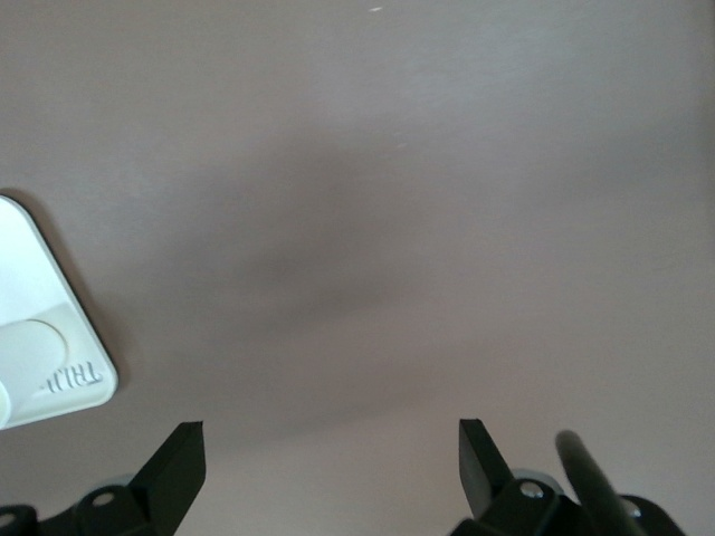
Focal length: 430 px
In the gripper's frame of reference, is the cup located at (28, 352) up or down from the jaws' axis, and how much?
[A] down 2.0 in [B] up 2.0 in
[A]
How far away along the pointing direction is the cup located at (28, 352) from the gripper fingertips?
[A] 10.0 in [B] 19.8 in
[A]
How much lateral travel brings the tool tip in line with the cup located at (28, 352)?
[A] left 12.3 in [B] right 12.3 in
[A]
